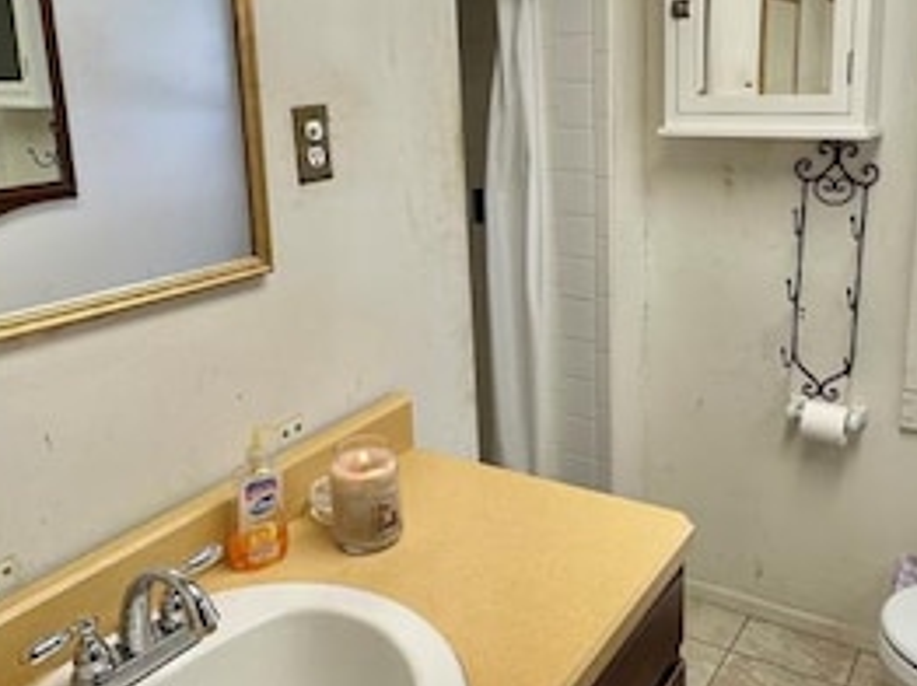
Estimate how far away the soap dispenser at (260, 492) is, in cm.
116.5
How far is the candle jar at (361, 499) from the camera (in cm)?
120.0
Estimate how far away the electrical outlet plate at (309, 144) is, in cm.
129.1
